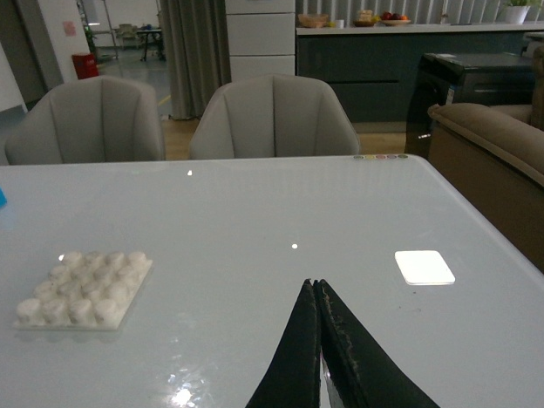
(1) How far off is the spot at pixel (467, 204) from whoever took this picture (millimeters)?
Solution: 673 mm
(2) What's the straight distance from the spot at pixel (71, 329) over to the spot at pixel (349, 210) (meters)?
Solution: 0.482 m
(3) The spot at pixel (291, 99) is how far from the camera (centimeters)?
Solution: 101.1 cm
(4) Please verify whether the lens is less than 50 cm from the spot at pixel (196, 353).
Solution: Yes
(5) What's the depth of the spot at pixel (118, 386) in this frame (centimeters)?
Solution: 35.5 cm
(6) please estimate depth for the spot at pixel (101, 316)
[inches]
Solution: 15.9 in
